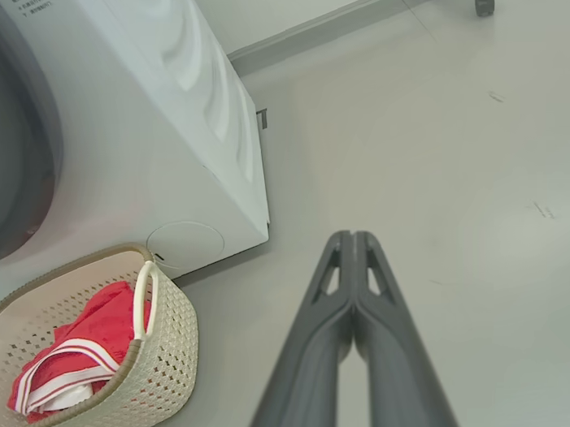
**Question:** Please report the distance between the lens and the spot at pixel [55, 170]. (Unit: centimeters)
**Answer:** about 46.6cm

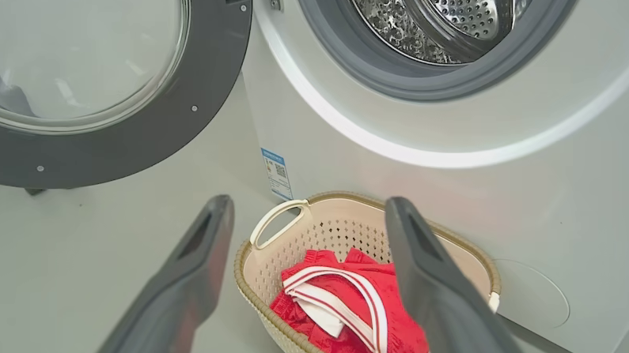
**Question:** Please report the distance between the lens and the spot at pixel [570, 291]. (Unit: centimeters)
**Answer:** about 42.9cm

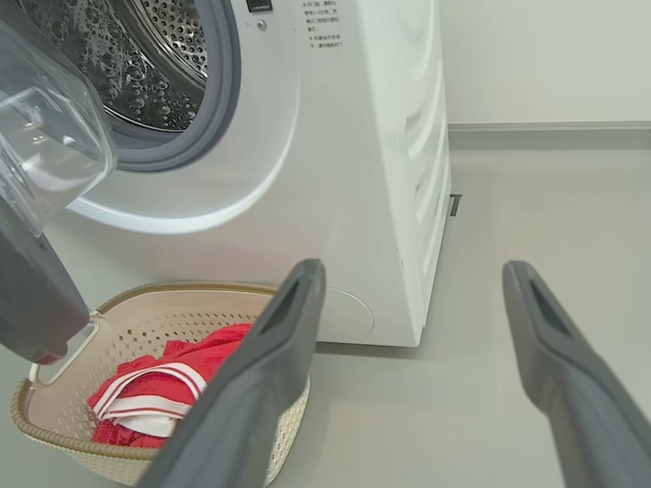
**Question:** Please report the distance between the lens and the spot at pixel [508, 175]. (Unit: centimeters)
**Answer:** about 97.6cm

